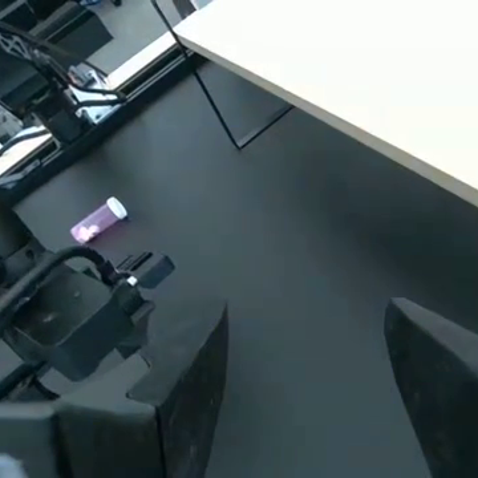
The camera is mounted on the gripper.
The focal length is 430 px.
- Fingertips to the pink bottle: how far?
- 432 millimetres
